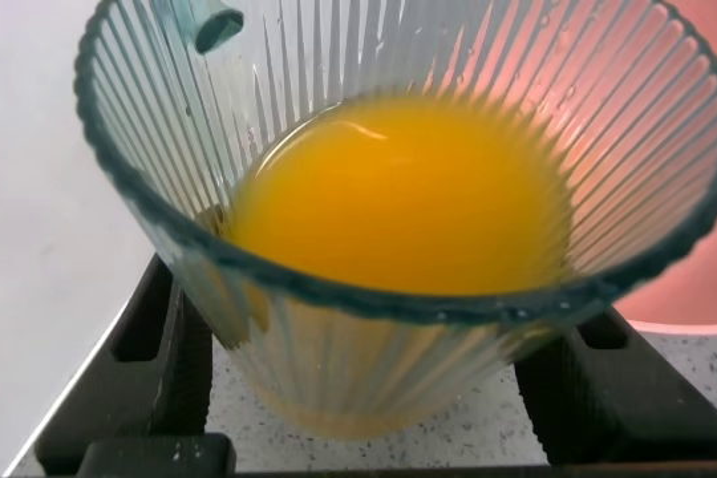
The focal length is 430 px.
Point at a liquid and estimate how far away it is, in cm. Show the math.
Position in the image: (404, 199)
Edge pixels: (251, 175), (569, 215)
Size in the image = sqrt((569 - 251)**2 + (215 - 175)**2) = 321 px
Real size ~ 8.3 cm
Distance from the camera = focal length * real size / size in the image = 430 * 8.3 / 321 = 11.1 cm
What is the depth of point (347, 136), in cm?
12.4
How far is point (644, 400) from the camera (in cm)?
6.5
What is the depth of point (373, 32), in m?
0.11
